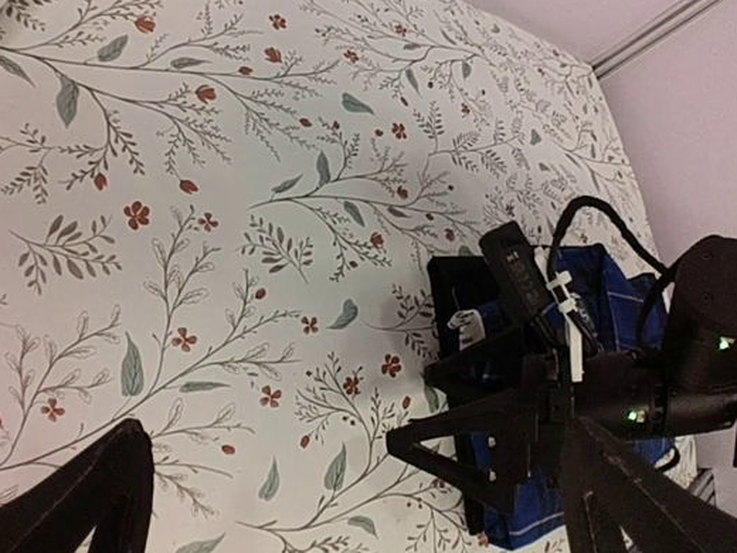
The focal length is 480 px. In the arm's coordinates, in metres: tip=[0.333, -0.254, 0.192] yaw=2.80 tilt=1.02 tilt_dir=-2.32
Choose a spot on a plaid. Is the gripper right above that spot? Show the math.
Plaid: at (611, 282)
Spot straight below the gripper: (173, 425)
Offset right in the picture ≈ 0.361 m
Offset up in the picture ≈ 0.121 m
Picture right, in the arm's axes = (cos(yaw), sin(yaw)) = (cos(2.80), sin(2.80)) = (-0.942, 0.335)
Picture up, in the arm's axes = (-sin(yaw), cos(yaw)) = (-0.335, -0.942)
Move = offset right · picture right + offset up · picture up = 0.361 · (-0.942, 0.335) + 0.121 · (-0.335, -0.942) = (-0.381, 0.007) m
New position = tip + move = (0.333, -0.254) + (-0.381, 0.007) = (-0.048, -0.247) m
Distance to move = √((-0.381)² + 0.007²) = 0.381 m
Lined up (within 0.02 m)? 0.381 ≥ 0.02, so no
